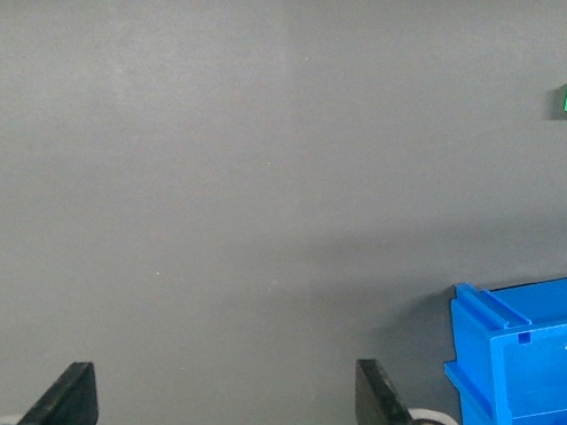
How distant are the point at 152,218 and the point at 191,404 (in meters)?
0.28

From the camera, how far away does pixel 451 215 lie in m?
0.60

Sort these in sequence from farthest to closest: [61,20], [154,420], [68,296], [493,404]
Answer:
[154,420], [68,296], [61,20], [493,404]

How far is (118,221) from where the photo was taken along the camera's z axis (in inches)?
22.81

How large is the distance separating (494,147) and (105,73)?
502mm

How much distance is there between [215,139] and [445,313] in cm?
39.4

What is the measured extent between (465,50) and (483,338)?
13.65 inches

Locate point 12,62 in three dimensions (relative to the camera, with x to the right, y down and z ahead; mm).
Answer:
(-339, -188, 534)

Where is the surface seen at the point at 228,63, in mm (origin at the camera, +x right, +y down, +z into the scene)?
(-69, -184, 551)

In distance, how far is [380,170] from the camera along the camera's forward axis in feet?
1.92

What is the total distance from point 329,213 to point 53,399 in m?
0.49

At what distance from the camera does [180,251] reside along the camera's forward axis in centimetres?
59.2

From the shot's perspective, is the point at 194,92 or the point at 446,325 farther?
the point at 446,325

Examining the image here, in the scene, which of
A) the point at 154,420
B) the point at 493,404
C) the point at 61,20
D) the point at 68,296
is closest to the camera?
the point at 493,404

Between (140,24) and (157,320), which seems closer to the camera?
(140,24)

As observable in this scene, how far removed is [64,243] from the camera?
58.0 cm

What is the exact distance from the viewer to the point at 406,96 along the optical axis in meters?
0.57

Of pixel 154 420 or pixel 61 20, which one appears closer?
pixel 61 20

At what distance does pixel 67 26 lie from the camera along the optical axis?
531mm

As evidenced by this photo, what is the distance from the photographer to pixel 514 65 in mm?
571

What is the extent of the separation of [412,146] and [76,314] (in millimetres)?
510

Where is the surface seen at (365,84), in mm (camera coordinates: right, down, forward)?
(102, -160, 565)

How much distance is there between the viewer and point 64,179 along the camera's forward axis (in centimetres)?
56.5
